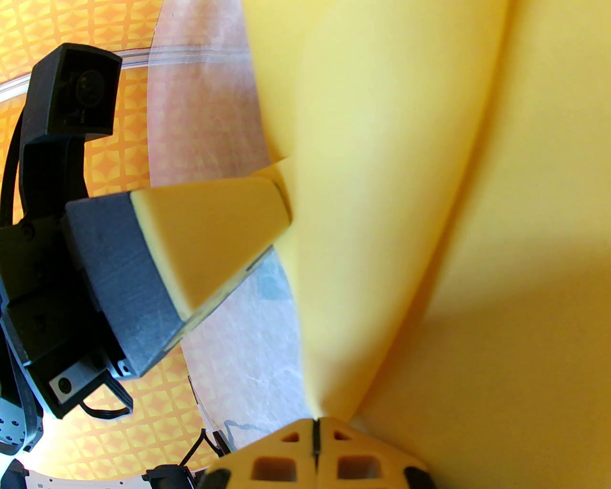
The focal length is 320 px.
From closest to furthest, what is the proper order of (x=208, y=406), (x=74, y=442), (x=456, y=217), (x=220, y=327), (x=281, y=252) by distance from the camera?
(x=456, y=217)
(x=281, y=252)
(x=220, y=327)
(x=208, y=406)
(x=74, y=442)

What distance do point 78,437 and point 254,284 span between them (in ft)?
2.406

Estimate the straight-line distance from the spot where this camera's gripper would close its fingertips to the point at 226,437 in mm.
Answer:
362

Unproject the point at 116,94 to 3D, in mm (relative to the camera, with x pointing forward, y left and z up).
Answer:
(111, 91, 78)

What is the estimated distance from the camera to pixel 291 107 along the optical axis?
80 mm

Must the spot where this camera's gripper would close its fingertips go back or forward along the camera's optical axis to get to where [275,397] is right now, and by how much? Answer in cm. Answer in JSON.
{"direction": "forward", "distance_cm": 5.8}

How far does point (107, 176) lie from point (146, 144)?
0.105 m

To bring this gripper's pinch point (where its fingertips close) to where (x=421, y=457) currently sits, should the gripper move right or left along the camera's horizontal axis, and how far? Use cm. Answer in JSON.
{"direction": "right", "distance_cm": 2.6}

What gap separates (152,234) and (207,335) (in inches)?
8.51

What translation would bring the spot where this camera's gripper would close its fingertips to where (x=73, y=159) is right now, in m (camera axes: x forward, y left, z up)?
(0.013, 0.106, 0.094)

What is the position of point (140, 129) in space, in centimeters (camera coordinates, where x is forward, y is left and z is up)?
(54.6, 35.2, 27.6)

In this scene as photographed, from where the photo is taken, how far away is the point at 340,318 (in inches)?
3.02

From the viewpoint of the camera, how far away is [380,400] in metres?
0.075

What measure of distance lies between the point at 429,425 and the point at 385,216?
0.154ft

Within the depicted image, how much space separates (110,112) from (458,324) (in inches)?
6.07

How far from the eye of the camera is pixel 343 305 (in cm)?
7.5

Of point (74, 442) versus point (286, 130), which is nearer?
point (286, 130)

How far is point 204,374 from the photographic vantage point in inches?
14.15

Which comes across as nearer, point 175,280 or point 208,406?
point 175,280

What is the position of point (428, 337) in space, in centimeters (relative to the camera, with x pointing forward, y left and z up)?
(5.8, -2.3, -1.5)

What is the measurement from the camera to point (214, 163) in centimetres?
15.5

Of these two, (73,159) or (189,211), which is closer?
(189,211)

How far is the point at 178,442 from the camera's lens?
0.624 meters

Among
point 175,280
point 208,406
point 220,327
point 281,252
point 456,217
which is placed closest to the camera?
point 456,217

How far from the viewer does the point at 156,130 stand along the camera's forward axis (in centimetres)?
36.4

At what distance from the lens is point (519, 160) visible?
0.036 meters

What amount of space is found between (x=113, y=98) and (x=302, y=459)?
6.21 inches
